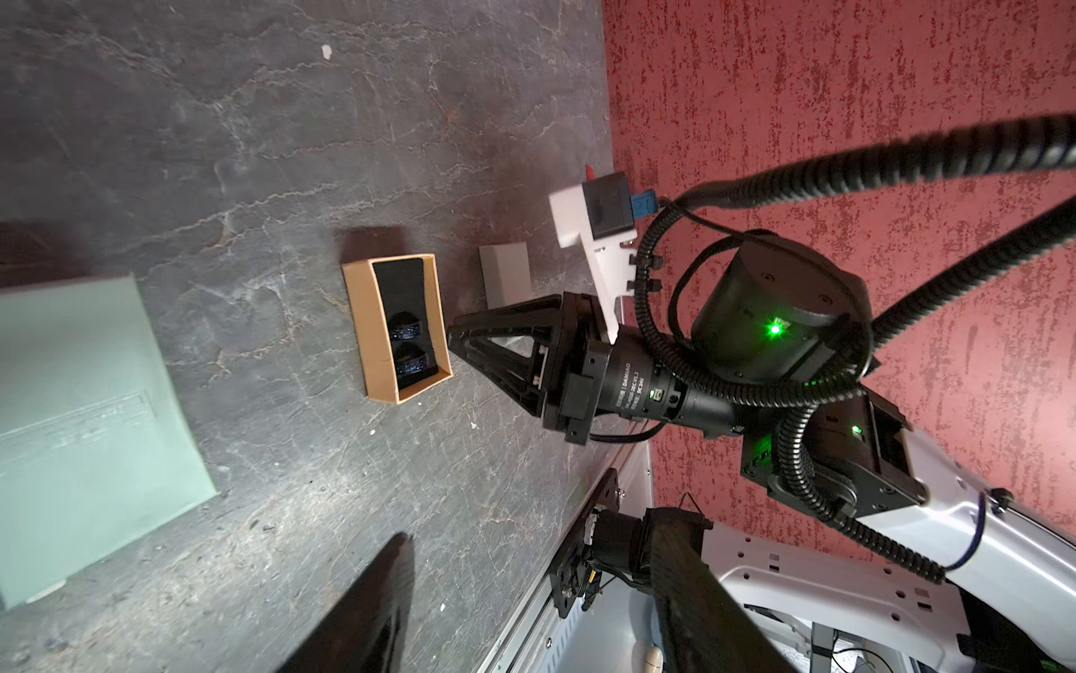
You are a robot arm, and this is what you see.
[INFO] the box at (386, 281) grip opening: 2.1 in
[INFO] viewer distance to the box at (386, 281): 8.8 in
